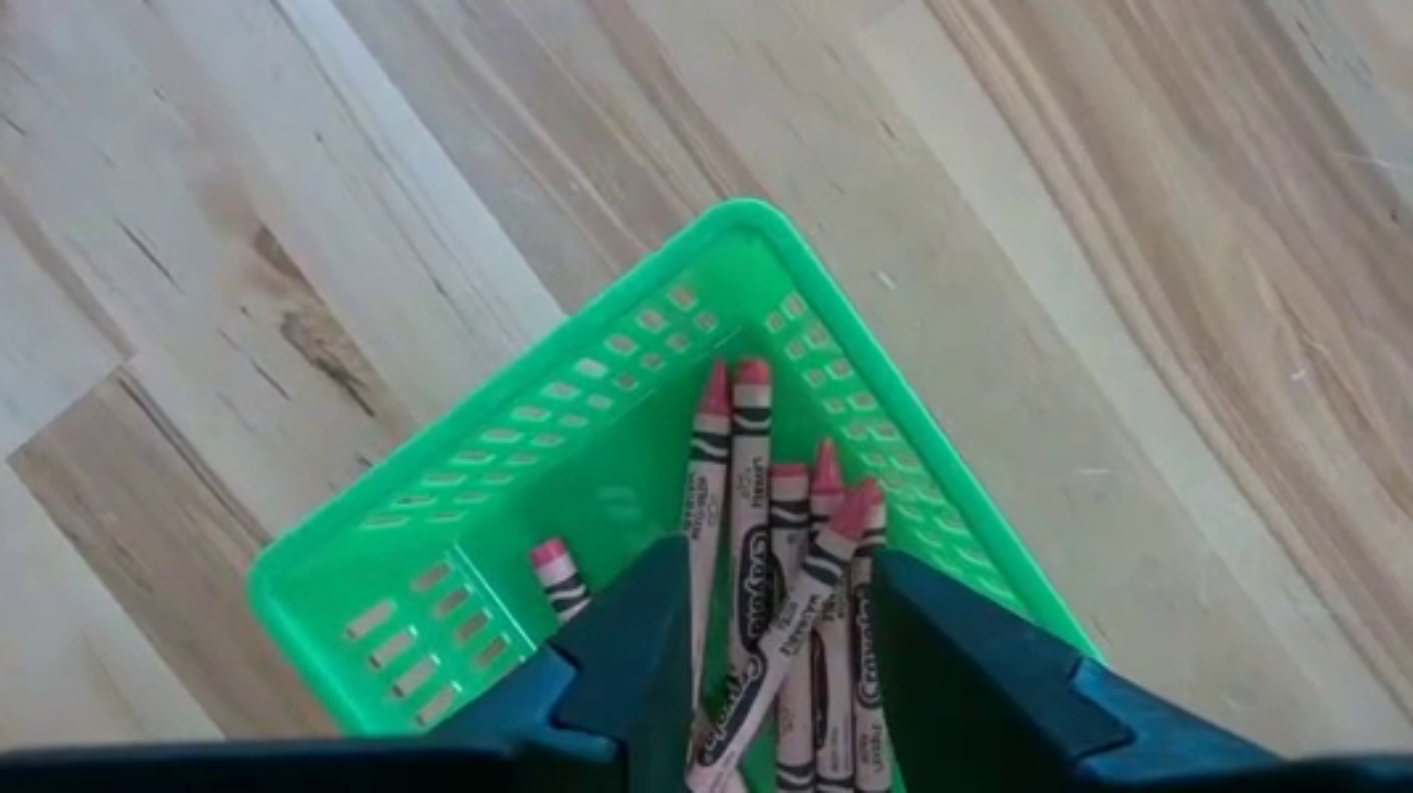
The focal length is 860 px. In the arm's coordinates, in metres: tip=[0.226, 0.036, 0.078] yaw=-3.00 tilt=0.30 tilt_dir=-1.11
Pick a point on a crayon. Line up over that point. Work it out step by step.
Crayon: at (791, 476)
Going straight down, the gripper lands at: (806, 490)
Error right in the picture ≈ -0.004 m
Error up in the picture ≈ 0.003 m
Picture right, in the arm's axes = (cos(yaw), sin(yaw)) = (cos(-3.00), sin(-3.00)) = (-0.990, -0.141)
Picture up, in the arm's axes = (-sin(yaw), cos(yaw)) = (0.141, -0.990)
Move = error right × picture right + error up × picture up = -0.004 × (-0.990, -0.141) + 0.003 × (0.141, -0.990) = (0.004, -0.002) m
Target = tip + move = (0.226, 0.036) + (0.004, -0.002) = (0.230, 0.034) m
Distance to move = √(0.004² + (-0.002)²) = 0.004 m
Lined up before moving (within 0.02 m)? 0.004 < 0.02, so yes
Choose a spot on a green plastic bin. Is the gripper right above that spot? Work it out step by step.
Green plastic bin: at (396, 592)
Going straight down, the gripper lands at: (806, 490)
Error right in the picture ≈ -0.084 m
Error up in the picture ≈ -0.019 m
Picture right, in the arm's axes = (cos(yaw), sin(yaw)) = (cos(-3.00), sin(-3.00)) = (-0.990, -0.141)
Picture up, in the arm's axes = (-sin(yaw), cos(yaw)) = (0.141, -0.990)
Move = error right × picture right + error up × picture up = -0.084 × (-0.990, -0.141) + (-0.019) × (0.141, -0.990) = (0.080, 0.031) m
Target = tip + move = (0.226, 0.036) + (0.080, 0.031) = (0.306, 0.067) m
Distance to move = √(0.080² + 0.031²) = 0.086 m
Lined up (within 0.02 m)? 0.086 ≥ 0.02, so no
